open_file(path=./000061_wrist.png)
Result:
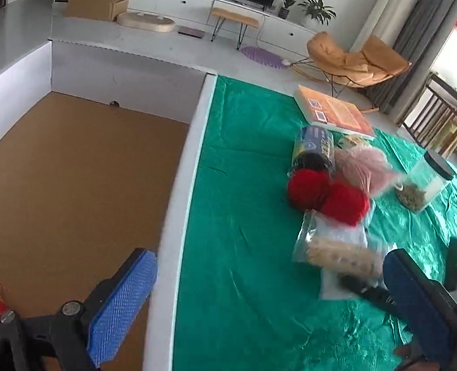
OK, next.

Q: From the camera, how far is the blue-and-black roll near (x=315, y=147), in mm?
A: 412 mm
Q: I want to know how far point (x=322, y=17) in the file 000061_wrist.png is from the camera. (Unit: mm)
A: 2363 mm
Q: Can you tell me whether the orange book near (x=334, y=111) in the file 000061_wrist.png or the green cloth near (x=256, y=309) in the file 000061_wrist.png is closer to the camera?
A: The green cloth
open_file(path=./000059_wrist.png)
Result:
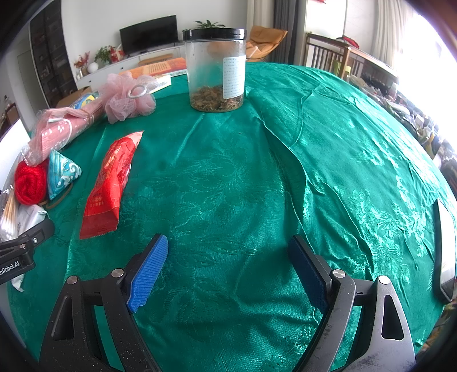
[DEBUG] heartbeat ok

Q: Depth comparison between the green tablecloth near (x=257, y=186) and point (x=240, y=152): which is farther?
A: Point (x=240, y=152)
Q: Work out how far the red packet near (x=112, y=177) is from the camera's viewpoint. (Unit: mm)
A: 121 mm
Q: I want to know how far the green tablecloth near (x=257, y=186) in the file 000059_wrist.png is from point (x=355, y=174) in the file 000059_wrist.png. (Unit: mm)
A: 120 mm
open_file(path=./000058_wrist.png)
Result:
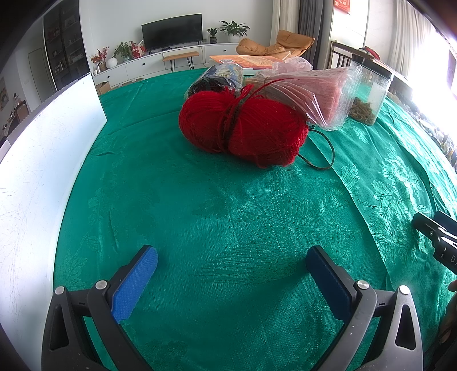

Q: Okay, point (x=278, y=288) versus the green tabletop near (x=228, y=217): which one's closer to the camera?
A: Point (x=278, y=288)
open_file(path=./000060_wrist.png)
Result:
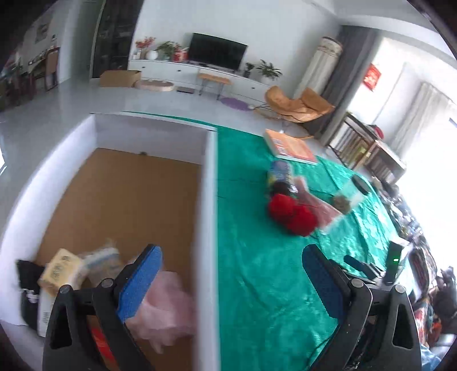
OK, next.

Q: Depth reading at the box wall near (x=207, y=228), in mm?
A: 205 mm
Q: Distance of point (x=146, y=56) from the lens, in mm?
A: 1835 mm
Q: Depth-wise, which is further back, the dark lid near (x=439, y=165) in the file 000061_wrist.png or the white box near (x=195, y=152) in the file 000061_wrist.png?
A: The dark lid
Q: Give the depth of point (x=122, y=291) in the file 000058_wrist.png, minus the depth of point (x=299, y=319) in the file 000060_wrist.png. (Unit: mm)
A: -183 mm
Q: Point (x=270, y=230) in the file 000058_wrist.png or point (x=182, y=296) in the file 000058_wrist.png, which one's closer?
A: Point (x=182, y=296) in the file 000058_wrist.png
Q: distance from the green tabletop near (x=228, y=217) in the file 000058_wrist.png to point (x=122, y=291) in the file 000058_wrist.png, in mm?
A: 87 mm
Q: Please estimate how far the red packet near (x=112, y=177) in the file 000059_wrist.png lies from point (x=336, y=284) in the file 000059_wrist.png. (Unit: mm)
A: 163 mm
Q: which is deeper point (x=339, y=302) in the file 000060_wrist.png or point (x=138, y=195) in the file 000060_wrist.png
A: Point (x=138, y=195) in the file 000060_wrist.png
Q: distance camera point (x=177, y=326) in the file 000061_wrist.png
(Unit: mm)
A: 231 mm
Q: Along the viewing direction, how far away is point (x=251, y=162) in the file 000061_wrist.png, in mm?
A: 429 mm
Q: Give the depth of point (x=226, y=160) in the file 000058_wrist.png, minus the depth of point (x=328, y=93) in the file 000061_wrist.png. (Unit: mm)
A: -2037 mm
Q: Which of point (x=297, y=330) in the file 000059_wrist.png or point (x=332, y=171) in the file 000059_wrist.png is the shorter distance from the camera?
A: Point (x=297, y=330) in the file 000059_wrist.png
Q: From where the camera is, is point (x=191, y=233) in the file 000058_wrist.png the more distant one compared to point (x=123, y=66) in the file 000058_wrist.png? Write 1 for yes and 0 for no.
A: 0
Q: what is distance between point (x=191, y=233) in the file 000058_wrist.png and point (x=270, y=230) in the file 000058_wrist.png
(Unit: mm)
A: 56 mm
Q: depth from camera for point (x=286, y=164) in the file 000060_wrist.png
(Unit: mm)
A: 461 mm
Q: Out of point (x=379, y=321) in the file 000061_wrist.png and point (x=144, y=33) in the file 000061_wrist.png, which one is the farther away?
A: Point (x=144, y=33) in the file 000061_wrist.png
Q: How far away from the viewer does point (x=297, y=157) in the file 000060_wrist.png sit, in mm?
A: 593 mm
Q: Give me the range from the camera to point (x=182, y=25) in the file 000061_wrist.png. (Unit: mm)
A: 2410 mm
